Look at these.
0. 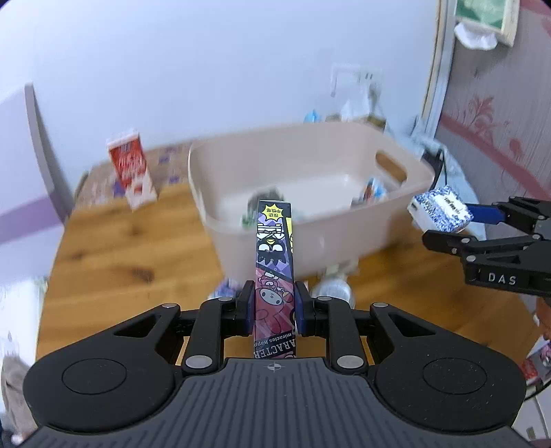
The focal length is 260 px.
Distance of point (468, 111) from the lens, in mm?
The camera is 576 millimetres from point (468, 111).
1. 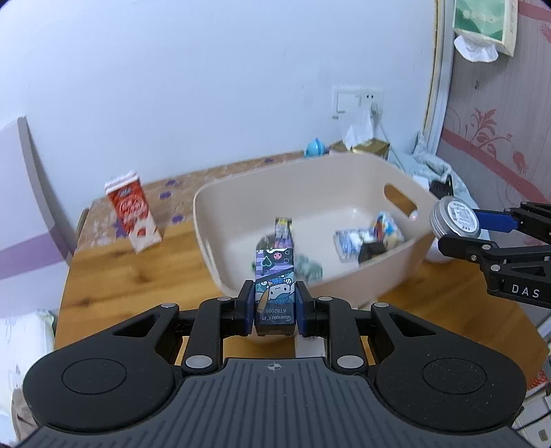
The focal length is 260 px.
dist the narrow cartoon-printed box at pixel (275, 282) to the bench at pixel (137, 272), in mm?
The distance is about 326 millimetres.
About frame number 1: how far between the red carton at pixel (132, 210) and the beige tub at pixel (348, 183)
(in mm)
Roughly 361 millimetres.
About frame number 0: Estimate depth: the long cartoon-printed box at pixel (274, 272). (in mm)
Depth: 142 millimetres.
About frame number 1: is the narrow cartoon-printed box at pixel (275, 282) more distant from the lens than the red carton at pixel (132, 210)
No.
